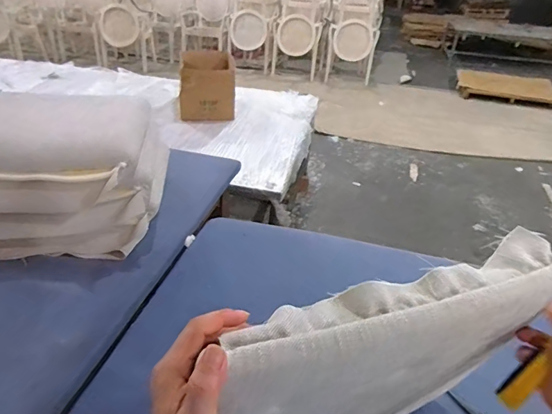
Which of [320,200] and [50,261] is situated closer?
[50,261]

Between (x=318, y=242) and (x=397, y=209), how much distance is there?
1.720 metres

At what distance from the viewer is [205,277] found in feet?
3.346

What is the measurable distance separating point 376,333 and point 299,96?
7.140 feet

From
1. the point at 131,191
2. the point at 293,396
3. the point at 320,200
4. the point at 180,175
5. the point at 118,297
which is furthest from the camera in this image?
the point at 320,200

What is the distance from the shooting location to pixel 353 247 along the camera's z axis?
43.30 inches

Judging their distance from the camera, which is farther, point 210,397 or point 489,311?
point 489,311

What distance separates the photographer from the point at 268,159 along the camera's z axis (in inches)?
68.25

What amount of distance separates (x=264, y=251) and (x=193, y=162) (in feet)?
1.225

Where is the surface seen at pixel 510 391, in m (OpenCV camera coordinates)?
(0.270, 0.213, 0.490)

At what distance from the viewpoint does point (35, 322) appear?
74.9 cm

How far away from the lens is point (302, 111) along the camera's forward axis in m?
2.249

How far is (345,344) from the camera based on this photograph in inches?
14.23

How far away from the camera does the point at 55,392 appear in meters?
0.650

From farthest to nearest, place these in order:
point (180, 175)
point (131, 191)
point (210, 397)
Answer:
1. point (180, 175)
2. point (131, 191)
3. point (210, 397)

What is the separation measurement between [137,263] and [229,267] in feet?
0.780

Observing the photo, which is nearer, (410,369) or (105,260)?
(410,369)

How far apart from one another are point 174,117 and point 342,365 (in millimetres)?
1900

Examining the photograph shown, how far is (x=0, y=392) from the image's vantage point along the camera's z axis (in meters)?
0.636

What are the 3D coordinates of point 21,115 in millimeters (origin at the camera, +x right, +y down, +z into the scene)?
(-589, -212, 947)

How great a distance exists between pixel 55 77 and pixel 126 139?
1971 millimetres

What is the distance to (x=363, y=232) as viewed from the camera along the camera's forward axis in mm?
2543

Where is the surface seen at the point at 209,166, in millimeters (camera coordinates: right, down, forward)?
(-211, -129, 1300)
